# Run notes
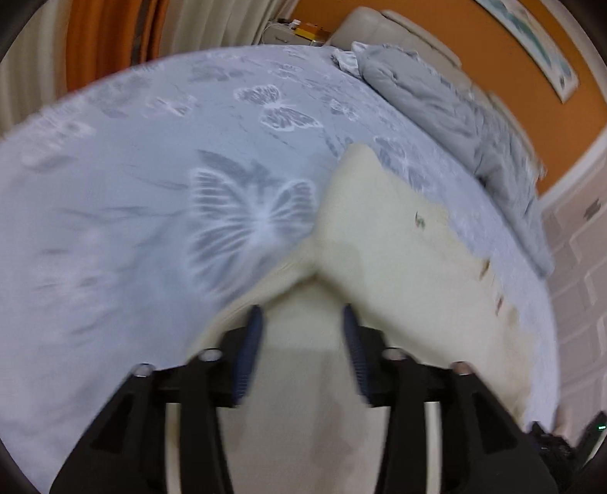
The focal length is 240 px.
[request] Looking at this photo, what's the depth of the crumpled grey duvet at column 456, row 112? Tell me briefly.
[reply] Around 82.0 centimeters.
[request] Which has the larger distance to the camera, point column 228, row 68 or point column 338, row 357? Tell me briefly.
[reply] Point column 228, row 68 is further away.
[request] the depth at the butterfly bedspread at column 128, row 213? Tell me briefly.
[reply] It's 13.2 centimeters away.
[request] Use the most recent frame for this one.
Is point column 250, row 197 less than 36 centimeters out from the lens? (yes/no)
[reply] yes
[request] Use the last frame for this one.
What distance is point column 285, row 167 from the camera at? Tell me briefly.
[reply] 22.5 centimeters or so.
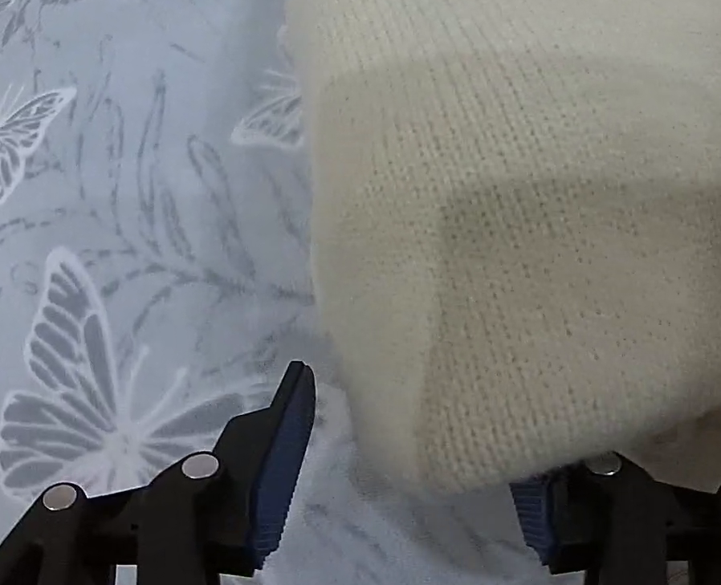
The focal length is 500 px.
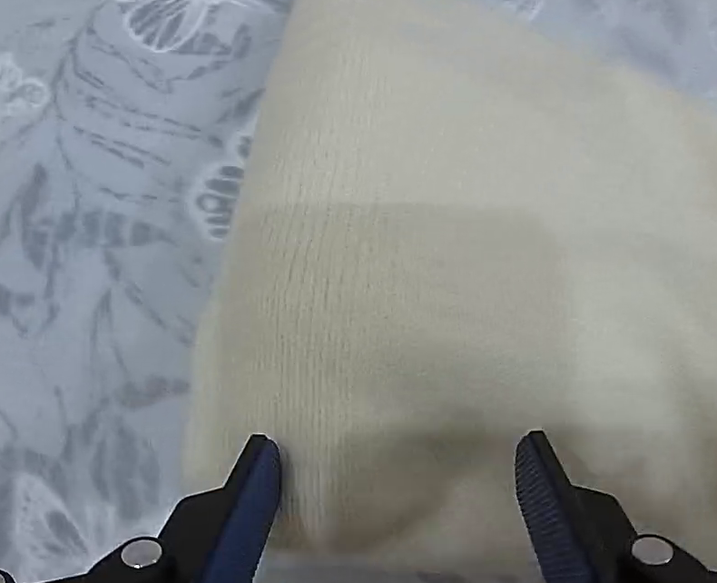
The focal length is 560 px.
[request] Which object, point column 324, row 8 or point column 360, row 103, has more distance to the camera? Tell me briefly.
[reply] Point column 324, row 8 sits farther back.
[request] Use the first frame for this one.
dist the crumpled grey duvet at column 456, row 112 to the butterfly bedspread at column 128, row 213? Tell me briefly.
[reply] 124.7 centimeters
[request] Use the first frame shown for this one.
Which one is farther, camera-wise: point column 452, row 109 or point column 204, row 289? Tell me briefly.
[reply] It would be point column 452, row 109.
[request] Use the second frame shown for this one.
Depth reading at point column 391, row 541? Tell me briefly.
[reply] That's 16.0 centimeters.
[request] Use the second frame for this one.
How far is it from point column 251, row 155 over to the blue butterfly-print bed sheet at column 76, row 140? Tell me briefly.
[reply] ~10.0 centimeters
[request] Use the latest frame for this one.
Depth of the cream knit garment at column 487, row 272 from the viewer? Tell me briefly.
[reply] About 17.4 centimeters.
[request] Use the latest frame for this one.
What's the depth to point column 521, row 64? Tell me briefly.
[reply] Point column 521, row 64 sits about 23.1 centimeters away.
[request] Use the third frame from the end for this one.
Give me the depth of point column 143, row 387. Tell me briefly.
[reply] 5.4 centimeters, roughly.
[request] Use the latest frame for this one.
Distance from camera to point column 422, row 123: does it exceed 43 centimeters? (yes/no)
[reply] no
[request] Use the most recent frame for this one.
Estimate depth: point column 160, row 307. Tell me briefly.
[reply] It's roughly 20.1 centimeters from the lens.
